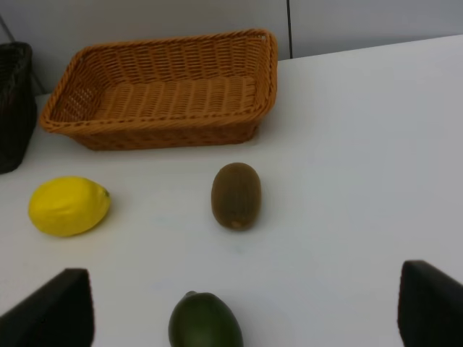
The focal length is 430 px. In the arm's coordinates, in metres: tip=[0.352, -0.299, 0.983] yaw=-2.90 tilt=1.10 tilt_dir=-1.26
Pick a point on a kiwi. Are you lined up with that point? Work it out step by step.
Kiwi: at (235, 195)
Where the gripper would land if lowered straight down: below the picture
Gap right in the picture ≈ -0.032 m
Gap up in the picture ≈ 0.218 m
Picture right, in the arm's axes = (cos(yaw), sin(yaw)) = (cos(-2.90), sin(-2.90)) = (-0.971, -0.239)
Picture up, in the arm's axes = (-sin(yaw), cos(yaw)) = (0.239, -0.971)
Move = gap right × picture right + gap up × picture up = -0.032 × (-0.971, -0.239) + 0.218 × (0.239, -0.971) = (0.083, -0.204) m
New position = tip + move = (0.352, -0.299) + (0.083, -0.204) = (0.435, -0.503) m
Length of the move = √(0.083² + (-0.204)²) = 0.220 m
Lined up (within 0.02 m)? 0.220 ≥ 0.02, so no
